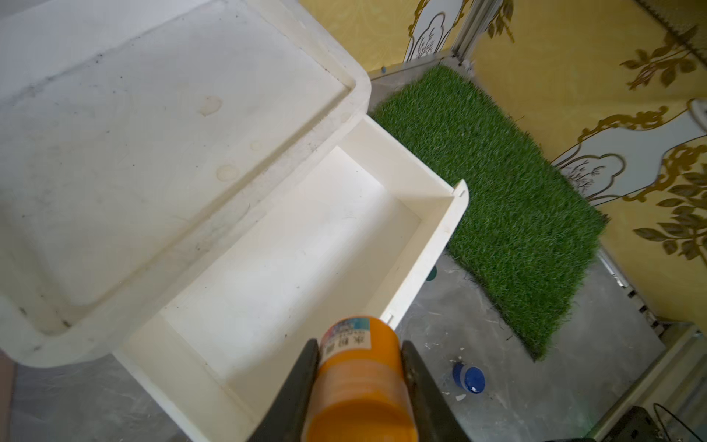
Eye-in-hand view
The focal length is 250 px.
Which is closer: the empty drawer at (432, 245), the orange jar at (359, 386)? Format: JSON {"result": "orange jar"}
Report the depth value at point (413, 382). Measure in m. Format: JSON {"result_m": 0.069}
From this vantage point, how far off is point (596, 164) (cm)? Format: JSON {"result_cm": 51.1}
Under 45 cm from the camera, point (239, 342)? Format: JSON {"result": true}
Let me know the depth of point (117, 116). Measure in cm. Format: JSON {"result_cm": 18.0}
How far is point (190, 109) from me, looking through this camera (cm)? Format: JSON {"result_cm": 19.0}
